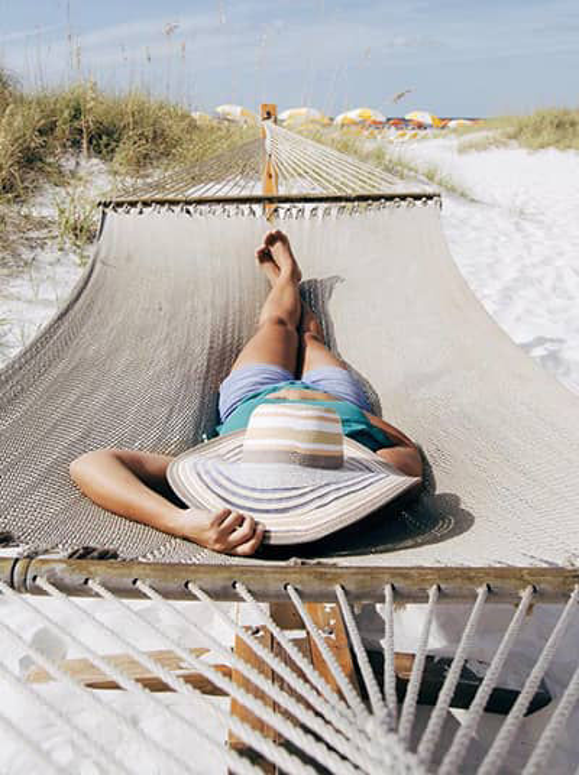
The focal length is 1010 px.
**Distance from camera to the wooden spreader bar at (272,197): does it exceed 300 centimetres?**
yes

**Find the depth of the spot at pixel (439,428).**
~328 centimetres

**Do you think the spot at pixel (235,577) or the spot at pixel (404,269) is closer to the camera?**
the spot at pixel (235,577)

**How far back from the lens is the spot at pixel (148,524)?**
~274 centimetres

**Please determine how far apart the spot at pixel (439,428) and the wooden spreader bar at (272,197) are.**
~131 centimetres

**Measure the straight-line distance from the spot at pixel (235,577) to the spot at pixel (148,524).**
~56 centimetres

